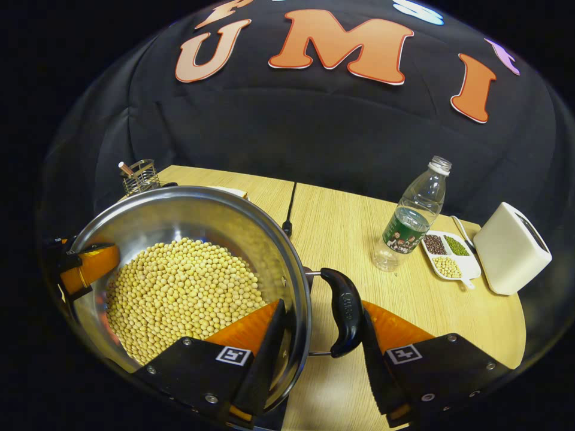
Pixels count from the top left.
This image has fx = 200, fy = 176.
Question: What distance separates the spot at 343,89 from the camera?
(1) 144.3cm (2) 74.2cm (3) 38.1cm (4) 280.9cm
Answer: (3)

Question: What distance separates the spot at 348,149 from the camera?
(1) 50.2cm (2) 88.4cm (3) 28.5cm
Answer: (1)

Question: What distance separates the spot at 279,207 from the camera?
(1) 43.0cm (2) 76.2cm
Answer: (1)

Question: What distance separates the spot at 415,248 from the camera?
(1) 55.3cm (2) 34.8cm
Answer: (2)

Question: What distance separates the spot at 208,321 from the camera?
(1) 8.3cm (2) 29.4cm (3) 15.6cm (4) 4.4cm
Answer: (3)

